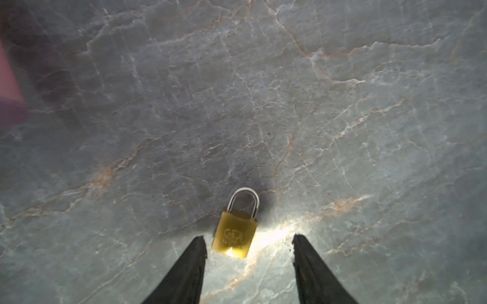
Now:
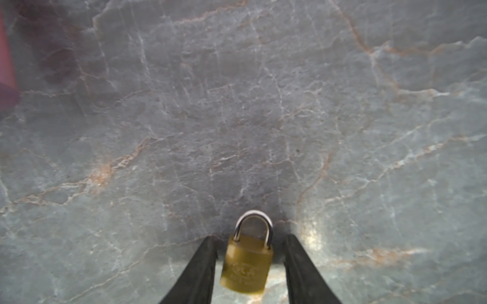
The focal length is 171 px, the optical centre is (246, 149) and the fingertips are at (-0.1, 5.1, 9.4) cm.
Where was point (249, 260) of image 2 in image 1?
[239, 227]
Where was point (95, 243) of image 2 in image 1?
[100, 242]
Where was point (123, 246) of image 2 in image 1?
[128, 240]
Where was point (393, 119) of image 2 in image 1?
[332, 102]
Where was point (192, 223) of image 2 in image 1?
[190, 207]
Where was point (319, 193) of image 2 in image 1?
[289, 164]
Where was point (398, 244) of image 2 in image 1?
[351, 194]
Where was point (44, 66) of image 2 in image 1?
[40, 87]
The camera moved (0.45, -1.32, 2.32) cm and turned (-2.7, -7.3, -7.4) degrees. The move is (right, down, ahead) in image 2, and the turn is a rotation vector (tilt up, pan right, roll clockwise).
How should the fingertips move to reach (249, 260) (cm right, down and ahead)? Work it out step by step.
In image 1: (239, 227)
Lens distortion: small
Corrected for the turn = (239, 227) rotated by (2.7, 7.3, 7.4) degrees = (251, 217)
Disparity in y = 217 - 260 = -43 px
Pixels from centre = 217 - 149 = 68 px
Depth = (focal length × move down - pixels from centre × move ahead) / disparity = (171 × (-1.32) - 68 × 2.32) / (-43) = (-225.72 - 157.76) / (-43) = -383.48 / (-43) = 8.9 cm
Right of the camera ≈ 0.2 cm
Down from the camera ≈ 5.4 cm
From the fingertips = (right, down, depth) - fingertips = (0.2, 5.4, 8.9) - (-0.1, 5.1, 9.4) = (0.3, 0.3, -0.5) cm
Between the fingers? yes
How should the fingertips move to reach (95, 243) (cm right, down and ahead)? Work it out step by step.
In image 1: (100, 242)
Lens distortion: small
Corrected for the turn = (100, 242) rotated by (2.7, 7.3, 7.4) degrees = (128, 208)
Disparity in y = 208 - 243 = -35 px
Pixels from centre = 208 - 149 = 59 px
Depth = (focal length × move down - pixels from centre × move ahead) / disparity = (171 × (-1.32) - 59 × 2.32) / (-35) = (-225.72 - 136.88) / (-35) = -362.6 / (-35) = 10.4 cm
Right of the camera ≈ -9.2 cm
Down from the camera ≈ 5.3 cm
From the fingertips = (right, down, depth) - fingertips = (-9.2, 5.3, 10.4) - (-0.1, 5.1, 9.4) = (-9.1, 0.2, 1.0) cm
Between the fingers? no
